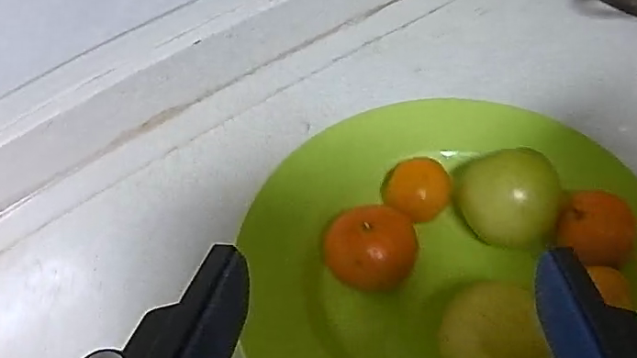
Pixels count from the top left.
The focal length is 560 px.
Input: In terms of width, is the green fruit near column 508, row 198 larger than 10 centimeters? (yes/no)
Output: No.
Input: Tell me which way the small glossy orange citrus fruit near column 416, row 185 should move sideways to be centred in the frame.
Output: left
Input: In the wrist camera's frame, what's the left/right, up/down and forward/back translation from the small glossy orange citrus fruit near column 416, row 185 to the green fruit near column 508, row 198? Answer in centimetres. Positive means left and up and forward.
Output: [-4.1, -0.3, -2.2]
